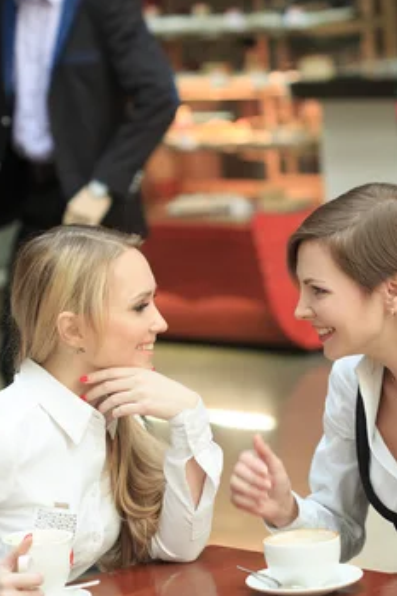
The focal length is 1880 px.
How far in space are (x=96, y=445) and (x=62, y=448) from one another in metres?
0.07

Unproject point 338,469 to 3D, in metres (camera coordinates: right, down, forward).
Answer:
(0.22, 0.26, 2.91)

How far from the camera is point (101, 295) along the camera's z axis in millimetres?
2777

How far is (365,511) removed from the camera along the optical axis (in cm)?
297

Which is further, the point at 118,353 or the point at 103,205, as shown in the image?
the point at 103,205

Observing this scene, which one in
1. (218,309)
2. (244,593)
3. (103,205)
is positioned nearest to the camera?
(244,593)

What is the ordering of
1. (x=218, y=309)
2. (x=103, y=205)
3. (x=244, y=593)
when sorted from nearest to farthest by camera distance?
(x=244, y=593) → (x=103, y=205) → (x=218, y=309)

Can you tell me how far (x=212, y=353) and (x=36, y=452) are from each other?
536 centimetres

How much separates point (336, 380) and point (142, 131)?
2685mm

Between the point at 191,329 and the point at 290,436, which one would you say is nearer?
the point at 290,436

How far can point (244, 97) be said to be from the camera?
8.83m

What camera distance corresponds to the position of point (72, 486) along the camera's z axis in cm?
276

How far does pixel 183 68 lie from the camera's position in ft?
29.8

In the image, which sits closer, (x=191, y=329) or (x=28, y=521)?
(x=28, y=521)

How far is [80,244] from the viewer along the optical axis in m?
2.83

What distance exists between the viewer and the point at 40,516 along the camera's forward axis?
272 cm

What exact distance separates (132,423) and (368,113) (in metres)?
5.57

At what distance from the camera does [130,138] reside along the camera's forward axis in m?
5.44

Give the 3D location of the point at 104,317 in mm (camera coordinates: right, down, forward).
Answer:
(-139, 29, 2779)

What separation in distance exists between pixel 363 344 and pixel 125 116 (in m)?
3.07

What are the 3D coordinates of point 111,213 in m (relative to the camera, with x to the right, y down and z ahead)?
(-0.25, -0.25, 5.45)

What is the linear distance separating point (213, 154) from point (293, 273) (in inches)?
243

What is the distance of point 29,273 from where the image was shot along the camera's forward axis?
112 inches
